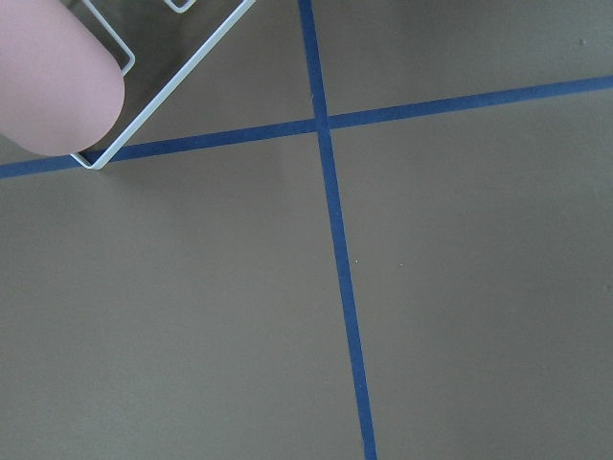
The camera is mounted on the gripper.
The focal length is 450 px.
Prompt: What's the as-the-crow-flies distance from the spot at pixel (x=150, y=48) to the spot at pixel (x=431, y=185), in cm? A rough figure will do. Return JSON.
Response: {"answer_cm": 23}

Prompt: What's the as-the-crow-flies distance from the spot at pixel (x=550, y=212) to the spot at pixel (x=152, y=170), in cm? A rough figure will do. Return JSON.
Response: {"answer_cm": 30}

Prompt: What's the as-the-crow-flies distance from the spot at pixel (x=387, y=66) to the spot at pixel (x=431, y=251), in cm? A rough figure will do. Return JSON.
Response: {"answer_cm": 14}

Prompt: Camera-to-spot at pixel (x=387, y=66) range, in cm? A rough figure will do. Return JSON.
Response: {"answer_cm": 33}

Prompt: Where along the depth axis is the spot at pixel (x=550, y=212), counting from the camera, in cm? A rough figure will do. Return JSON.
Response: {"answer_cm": 34}

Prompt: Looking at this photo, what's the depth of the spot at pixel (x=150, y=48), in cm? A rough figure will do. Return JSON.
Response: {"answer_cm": 32}

